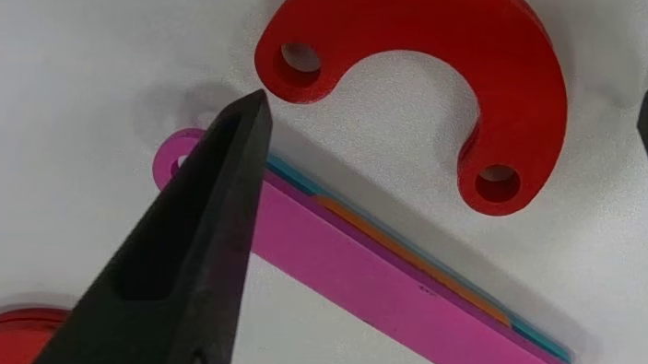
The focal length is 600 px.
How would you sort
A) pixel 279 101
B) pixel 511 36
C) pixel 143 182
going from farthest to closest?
pixel 143 182, pixel 279 101, pixel 511 36

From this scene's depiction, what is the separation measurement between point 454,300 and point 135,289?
8.4 cm

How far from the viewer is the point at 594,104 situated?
0.12 meters

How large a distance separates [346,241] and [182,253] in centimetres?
5.7

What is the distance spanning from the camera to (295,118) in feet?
0.45

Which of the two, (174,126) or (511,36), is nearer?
(511,36)

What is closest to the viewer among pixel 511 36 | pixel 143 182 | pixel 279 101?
pixel 511 36

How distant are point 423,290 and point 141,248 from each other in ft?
0.25

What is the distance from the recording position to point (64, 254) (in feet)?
0.58

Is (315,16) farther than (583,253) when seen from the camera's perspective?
No

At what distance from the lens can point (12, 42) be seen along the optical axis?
143mm

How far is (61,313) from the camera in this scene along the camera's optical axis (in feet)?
0.61

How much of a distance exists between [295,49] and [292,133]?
2.1 cm

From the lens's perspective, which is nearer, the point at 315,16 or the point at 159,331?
the point at 159,331

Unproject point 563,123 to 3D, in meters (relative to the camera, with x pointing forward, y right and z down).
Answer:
(0.120, 0.051, -0.012)

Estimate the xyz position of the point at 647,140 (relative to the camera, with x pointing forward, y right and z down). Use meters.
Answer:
(0.115, 0.068, -0.008)

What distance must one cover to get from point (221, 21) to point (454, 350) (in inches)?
3.87

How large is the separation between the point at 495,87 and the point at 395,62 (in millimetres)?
22

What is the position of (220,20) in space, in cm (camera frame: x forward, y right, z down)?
(12.9, -2.1, -3.4)

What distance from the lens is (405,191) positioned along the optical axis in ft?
0.47

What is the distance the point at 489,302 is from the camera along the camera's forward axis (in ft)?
0.51

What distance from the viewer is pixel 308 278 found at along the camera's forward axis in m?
0.15

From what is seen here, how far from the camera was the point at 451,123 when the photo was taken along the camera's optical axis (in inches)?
5.13
